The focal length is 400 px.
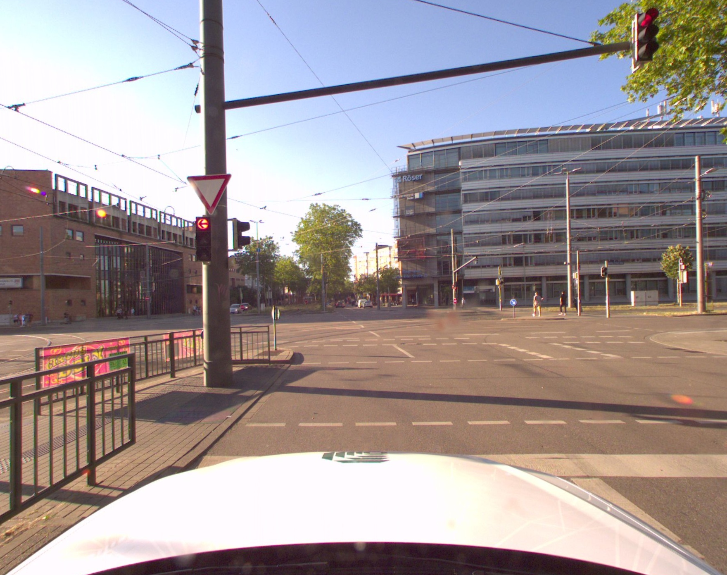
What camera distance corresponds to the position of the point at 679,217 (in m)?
59.2

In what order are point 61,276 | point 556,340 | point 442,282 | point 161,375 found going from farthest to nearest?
point 442,282 → point 61,276 → point 556,340 → point 161,375

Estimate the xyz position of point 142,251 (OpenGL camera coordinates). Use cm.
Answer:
(-3759, 607, -6683)

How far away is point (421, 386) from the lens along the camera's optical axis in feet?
23.4

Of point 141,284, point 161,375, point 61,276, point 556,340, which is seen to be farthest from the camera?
point 141,284

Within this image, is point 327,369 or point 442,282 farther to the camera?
point 442,282

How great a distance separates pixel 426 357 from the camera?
10739 mm

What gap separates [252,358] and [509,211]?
56.8m

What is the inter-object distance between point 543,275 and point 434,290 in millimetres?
15661

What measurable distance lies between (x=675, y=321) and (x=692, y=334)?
22.3 feet

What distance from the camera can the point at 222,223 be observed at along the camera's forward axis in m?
7.54

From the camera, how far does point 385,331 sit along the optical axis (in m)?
19.9

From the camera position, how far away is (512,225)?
59853mm

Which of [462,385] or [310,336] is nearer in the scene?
[462,385]

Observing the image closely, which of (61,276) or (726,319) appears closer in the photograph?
(726,319)

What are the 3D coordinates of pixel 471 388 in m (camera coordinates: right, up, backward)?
(1.86, -1.73, -6.94)

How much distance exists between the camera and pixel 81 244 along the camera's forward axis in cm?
5740

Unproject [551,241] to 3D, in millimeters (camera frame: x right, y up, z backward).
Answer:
(27324, 6620, -59584)

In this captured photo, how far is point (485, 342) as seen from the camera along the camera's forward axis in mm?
14638

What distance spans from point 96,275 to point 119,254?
4804 millimetres

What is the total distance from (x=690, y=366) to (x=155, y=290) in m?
74.5

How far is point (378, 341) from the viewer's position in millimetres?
15145

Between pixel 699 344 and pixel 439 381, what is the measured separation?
10215mm
